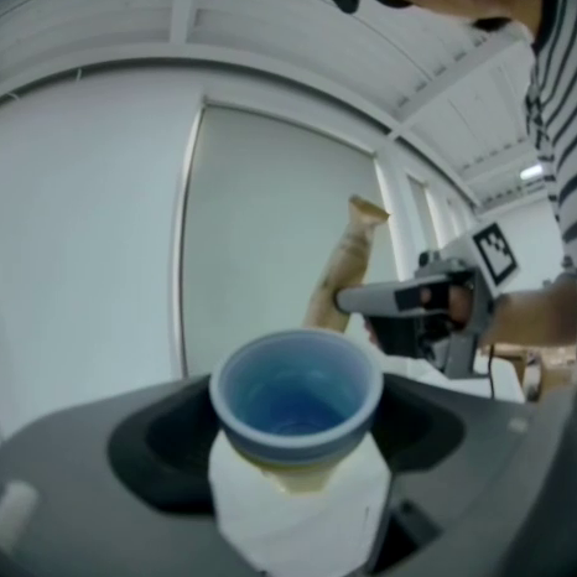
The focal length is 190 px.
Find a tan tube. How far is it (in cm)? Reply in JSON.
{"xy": [346, 269], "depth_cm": 16.9}
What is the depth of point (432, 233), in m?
1.75
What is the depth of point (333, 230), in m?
1.15
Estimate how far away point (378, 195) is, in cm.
145.4
